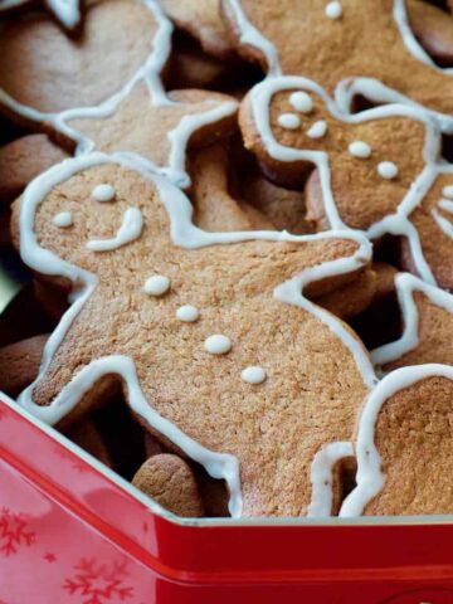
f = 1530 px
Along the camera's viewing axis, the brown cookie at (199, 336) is 0.32 meters out.
